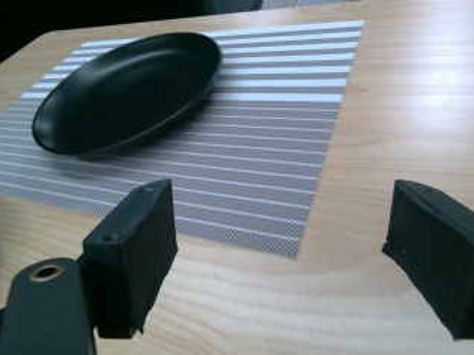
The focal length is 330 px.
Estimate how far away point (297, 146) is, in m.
0.260
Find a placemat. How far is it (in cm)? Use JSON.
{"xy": [238, 158], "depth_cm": 26.8}
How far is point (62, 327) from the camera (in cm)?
5.0
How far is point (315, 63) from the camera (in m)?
0.331
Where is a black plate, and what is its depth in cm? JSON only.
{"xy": [134, 89], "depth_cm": 37.9}
